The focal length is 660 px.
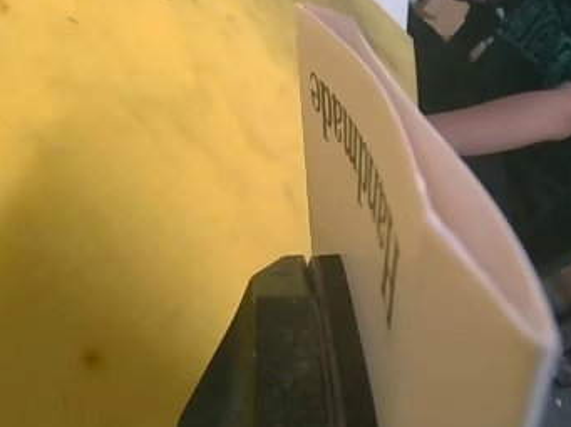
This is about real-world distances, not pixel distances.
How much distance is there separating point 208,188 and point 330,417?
0.114 meters

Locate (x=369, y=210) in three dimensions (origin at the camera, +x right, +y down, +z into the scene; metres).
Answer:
(0.009, 0.000, 0.069)

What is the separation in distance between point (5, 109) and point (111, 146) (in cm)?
2.5

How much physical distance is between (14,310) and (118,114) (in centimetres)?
6.2

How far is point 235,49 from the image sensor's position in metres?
0.218

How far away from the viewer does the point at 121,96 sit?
0.163m

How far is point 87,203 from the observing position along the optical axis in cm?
13.7

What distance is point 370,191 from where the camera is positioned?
69 millimetres

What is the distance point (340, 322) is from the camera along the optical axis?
0.070 metres

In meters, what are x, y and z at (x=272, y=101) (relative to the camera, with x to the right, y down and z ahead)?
(-0.004, -0.036, 0.218)

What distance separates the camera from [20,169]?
0.129m

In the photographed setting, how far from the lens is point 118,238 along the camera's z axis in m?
0.138

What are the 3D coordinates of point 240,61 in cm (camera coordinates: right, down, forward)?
(-1.5, -4.9, 21.6)

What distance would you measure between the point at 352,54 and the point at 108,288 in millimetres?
77

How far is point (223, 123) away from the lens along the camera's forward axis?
19.0cm

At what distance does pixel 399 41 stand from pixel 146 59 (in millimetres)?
202

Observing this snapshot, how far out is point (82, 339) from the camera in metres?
0.119
